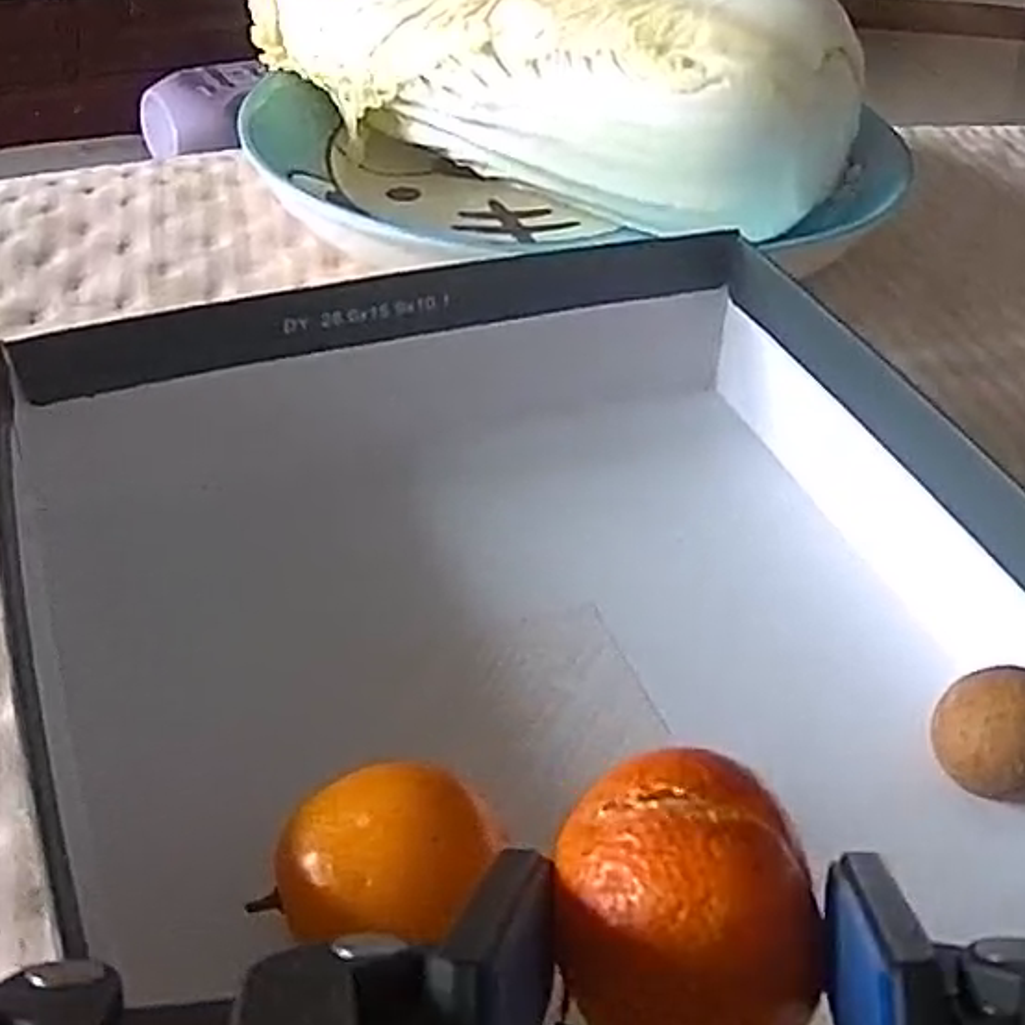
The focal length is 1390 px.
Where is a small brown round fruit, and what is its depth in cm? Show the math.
Position in the image: (1005, 731)
Edge pixels: (1008, 666), (1008, 800)
Apparent size = 800 - 666 = 134 px
True size ≈ 2.3 cm
Distance = focal length × true size / apparent size = 1390 × 2.3 / 134 = 23.9 cm
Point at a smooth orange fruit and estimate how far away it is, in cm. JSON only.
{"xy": [385, 846], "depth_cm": 18.0}
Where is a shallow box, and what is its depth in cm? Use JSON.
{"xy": [106, 587], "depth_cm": 25.0}
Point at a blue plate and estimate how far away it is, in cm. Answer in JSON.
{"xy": [861, 198], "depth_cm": 38.5}
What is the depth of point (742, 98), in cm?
34.8
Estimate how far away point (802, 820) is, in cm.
22.9
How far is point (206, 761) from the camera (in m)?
0.222
